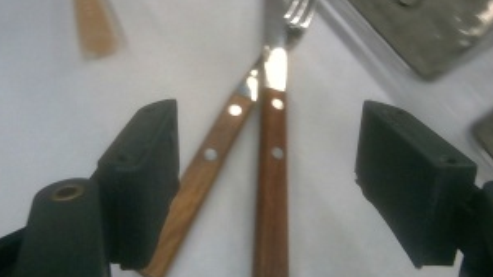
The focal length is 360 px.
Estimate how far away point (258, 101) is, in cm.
19.8
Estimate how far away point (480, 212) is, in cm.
6.5
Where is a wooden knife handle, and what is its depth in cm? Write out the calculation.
Pixel: (271, 250)
Edges: (258, 189), (286, 189)
Apparent span = 286 − 258 = 28 px
Actual span ≈ 1.3 cm
Distance from the camera = focal length × actual span / apparent span = 360 × 1.3 / 28 = 16.7 cm
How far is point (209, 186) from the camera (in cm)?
17.0
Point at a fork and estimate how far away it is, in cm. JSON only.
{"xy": [204, 168], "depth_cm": 17.2}
